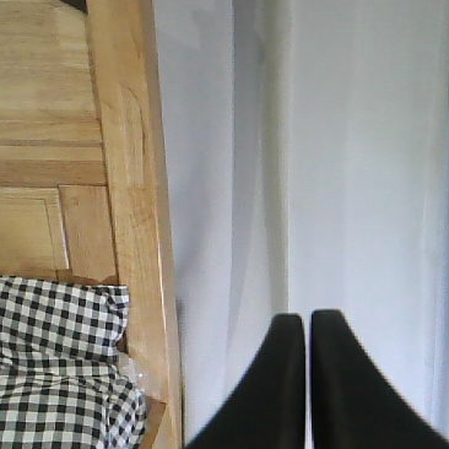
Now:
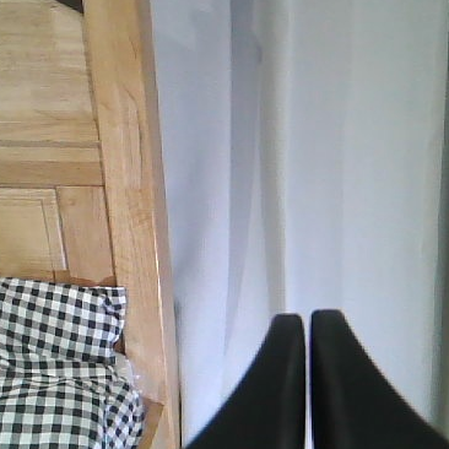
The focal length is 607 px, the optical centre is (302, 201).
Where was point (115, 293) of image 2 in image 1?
[118, 292]
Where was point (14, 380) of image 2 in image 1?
[17, 379]
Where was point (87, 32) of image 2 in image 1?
[91, 31]
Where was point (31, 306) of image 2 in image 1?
[34, 304]
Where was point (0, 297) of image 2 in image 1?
[3, 296]
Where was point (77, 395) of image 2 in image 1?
[81, 394]
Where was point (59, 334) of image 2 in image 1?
[62, 332]
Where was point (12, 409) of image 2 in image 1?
[16, 407]
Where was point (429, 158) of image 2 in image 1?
[432, 158]
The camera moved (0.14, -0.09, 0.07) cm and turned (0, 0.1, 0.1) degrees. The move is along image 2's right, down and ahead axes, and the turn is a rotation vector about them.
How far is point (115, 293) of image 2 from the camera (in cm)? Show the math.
In image 1: (118, 292)
Lens distortion: small
With the camera's turn undone = (118, 292) rotated by (0, -0.1, -0.1) degrees = (117, 292)
Disparity in x = 117 - 115 = 2 px, too small to triangulate
Depth by eye ≈ 82.5 cm
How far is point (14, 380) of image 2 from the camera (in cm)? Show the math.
In image 1: (17, 379)
Lens distortion: small
With the camera's turn undone = (17, 379) rotated by (0, -0.1, -0.1) degrees = (16, 380)
Disparity in x = 16 - 14 = 2 px, too small to triangulate
Depth by eye ≈ 71.3 cm
